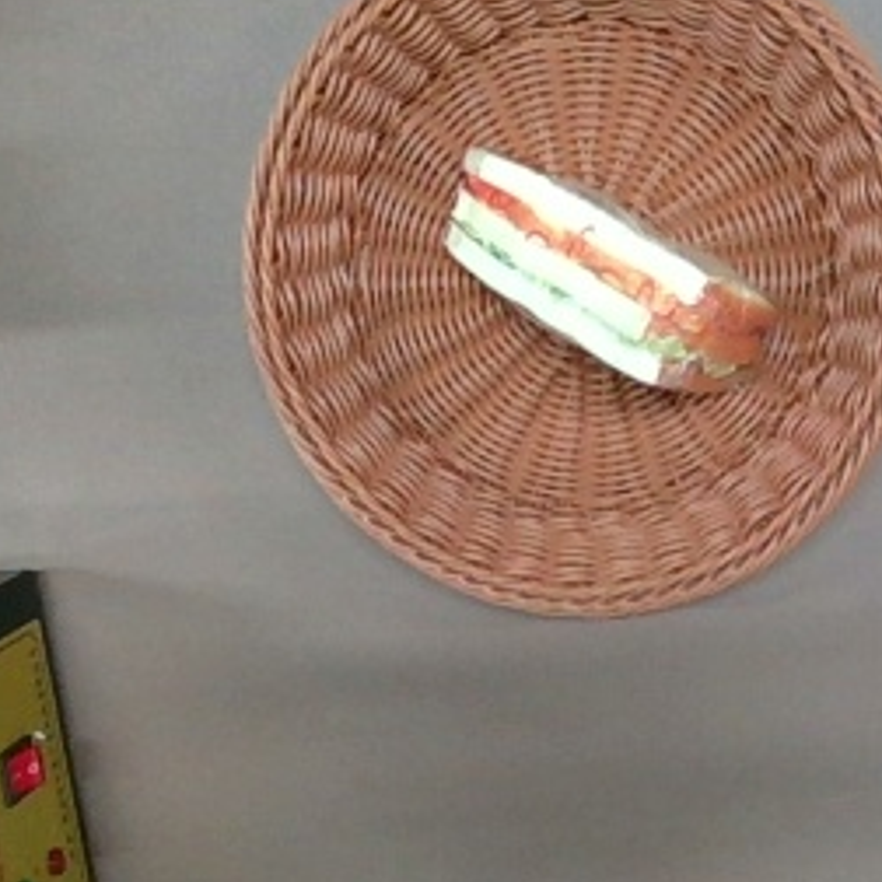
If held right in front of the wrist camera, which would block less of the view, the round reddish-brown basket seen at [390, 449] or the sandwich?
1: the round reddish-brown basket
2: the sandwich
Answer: 2
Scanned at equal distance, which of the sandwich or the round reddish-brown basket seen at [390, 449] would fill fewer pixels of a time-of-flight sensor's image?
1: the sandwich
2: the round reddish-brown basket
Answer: 1
